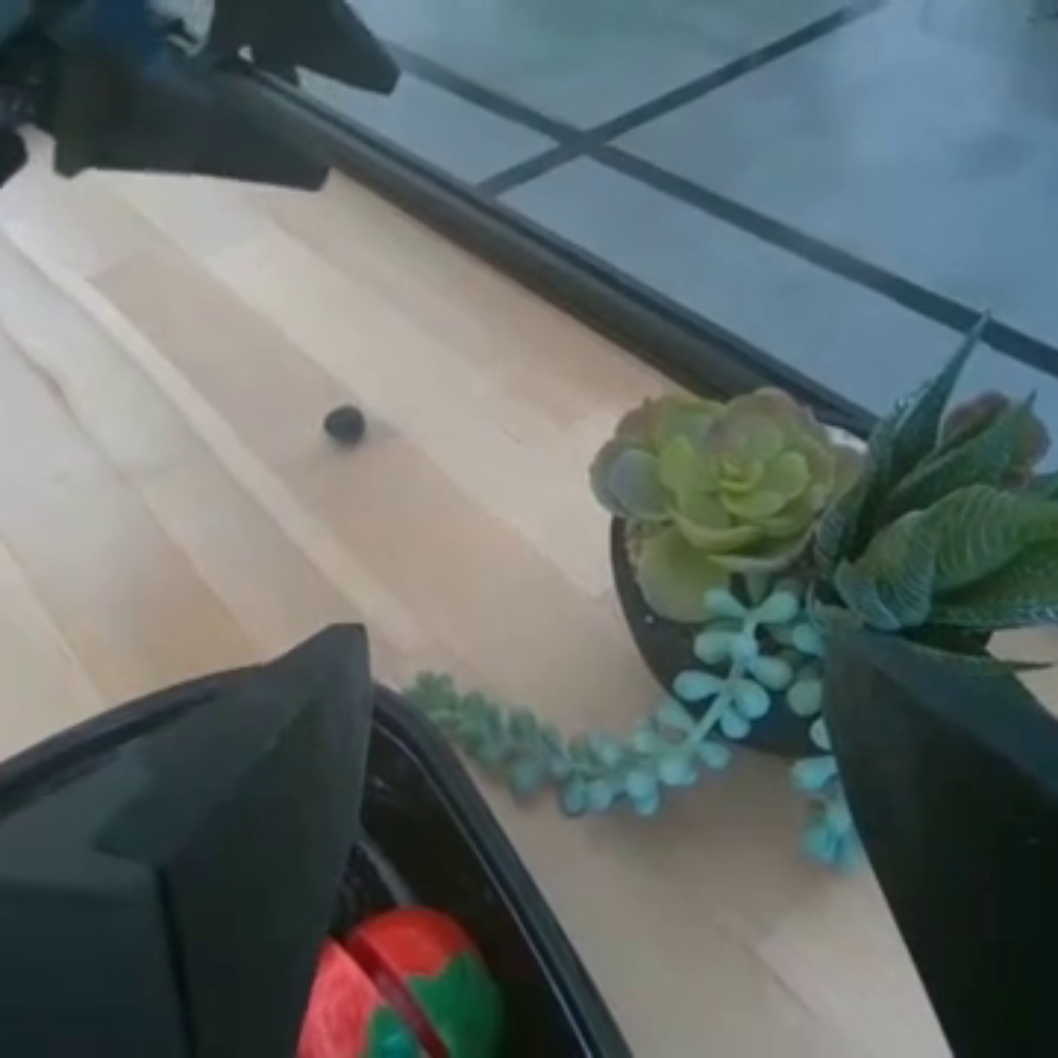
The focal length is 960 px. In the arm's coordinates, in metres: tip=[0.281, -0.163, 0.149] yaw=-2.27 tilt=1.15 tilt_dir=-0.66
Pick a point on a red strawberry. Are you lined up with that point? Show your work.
Red strawberry: pixel (404, 985)
Where the gripper would land if lowered vertically: (616, 1025)
Gap right in the picture ≈ -0.043 m
Gap up in the picture ≈ 0.009 m
Picture right, in the arm's axes = (cos(yaw), sin(yaw)) = (cos(-2.27), sin(-2.27)) = (-0.644, -0.765)
Picture up, in the arm's axes = (-sin(yaw), cos(yaw)) = (0.765, -0.644)
Move = gap right × picture right + gap up × picture up = -0.043 × (-0.644, -0.765) + 0.009 × (0.765, -0.644) = (0.035, 0.027) m
New position = tip + move = (0.281, -0.163) + (0.035, 0.027) = (0.316, -0.136) m
Length of the move = √(0.035² + 0.027²) = 0.044 m
Lined up (within 0.02 m)? 0.044 ≥ 0.02, so no
